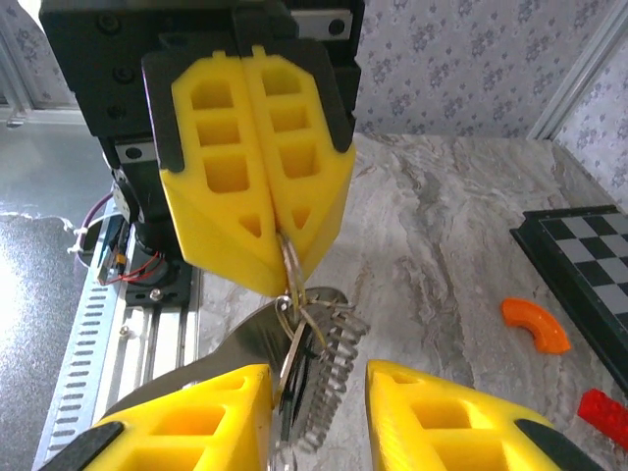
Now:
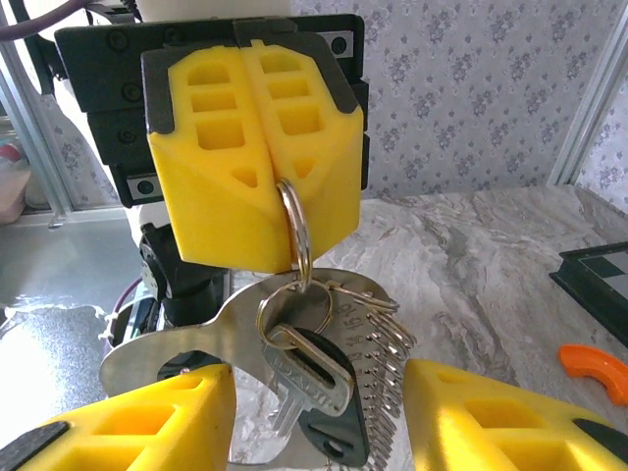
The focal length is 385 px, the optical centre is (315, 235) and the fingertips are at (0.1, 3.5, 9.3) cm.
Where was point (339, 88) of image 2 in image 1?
[335, 119]
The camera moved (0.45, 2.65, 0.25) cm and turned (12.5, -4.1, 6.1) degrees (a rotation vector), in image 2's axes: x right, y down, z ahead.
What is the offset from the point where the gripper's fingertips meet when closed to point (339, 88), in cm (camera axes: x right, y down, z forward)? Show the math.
Match in image 1: (335, 119)
Lens distortion: small
Without the rotation = (335, 119) rotated by (-12.5, 4.1, -6.1) degrees = (354, 203)
Disparity in y = 203 - 88 = 115 px
Pixels from centre = 203 - 235 = -32 px
Depth = (focal length × move down - pixels from centre × move ahead) / disparity = (385 × 2.65 - (-32) × 0.25) / 115 = (1020.25 - (-8)) / 115 = 1028.25 / 115 = 8.9 cm
Right of the camera = (x - centre x) × depth / focal length = (339 - 315) × 8.9 / 385 = 0.6 cm
Down from the camera = (y - centre y) × depth / focal length = (88 - 235) × 8.9 / 385 = -3.4 cm
Offset = (right, down, depth) - fingertips = (0.6, -3.4, 8.9) - (0.1, 3.5, 9.3) = (0.5, -6.9, -0.4) cm
Between the fingers? no
